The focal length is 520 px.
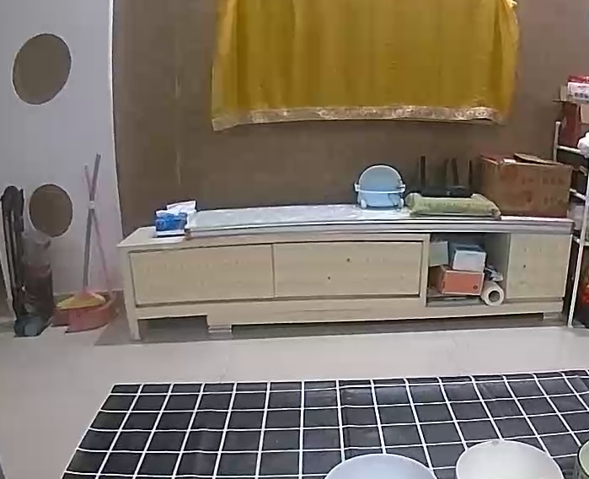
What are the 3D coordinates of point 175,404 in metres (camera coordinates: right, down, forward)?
(-0.175, 0.226, 0.700)

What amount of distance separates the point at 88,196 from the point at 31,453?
1169 millimetres

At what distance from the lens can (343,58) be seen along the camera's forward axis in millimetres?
1964

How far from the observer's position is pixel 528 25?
1943 millimetres

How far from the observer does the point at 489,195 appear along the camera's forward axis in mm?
1925

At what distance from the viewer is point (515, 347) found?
1703mm

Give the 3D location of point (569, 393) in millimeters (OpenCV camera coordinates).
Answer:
(402, 217, 657)

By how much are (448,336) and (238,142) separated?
3.742 feet

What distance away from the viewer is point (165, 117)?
209.8 cm

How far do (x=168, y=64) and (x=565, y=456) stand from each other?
6.636 feet

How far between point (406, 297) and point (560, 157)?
92.1 cm

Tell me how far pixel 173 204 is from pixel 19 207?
2.328 ft

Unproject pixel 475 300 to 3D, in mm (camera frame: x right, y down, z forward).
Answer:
(699, 226, 1907)

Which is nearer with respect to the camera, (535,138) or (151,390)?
(151,390)

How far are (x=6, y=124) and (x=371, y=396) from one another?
84.79 inches

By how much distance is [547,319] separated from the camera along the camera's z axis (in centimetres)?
193.0

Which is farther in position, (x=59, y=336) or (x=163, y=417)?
(x=59, y=336)

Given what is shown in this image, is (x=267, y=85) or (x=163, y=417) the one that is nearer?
(x=163, y=417)

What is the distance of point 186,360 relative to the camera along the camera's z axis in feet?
5.722

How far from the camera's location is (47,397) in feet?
5.131

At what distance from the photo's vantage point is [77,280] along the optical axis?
2211 millimetres
